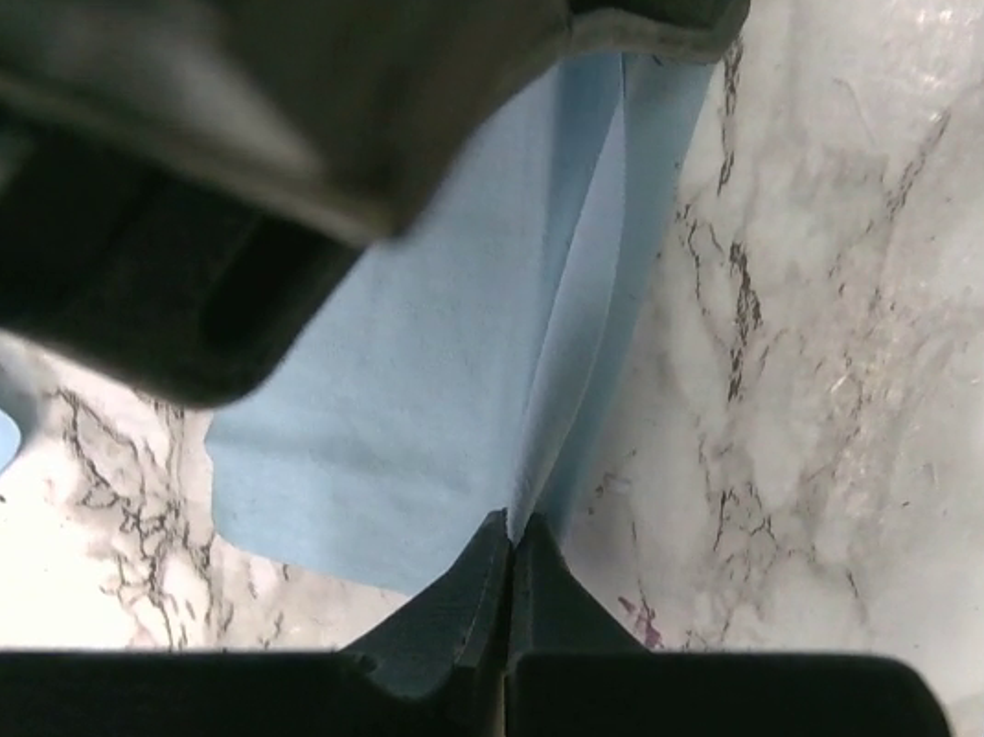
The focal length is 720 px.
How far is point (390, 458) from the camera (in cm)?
16.3
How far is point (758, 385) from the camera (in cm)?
14.3
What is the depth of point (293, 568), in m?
0.177
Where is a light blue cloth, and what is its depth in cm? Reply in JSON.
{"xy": [444, 394], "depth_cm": 15.7}
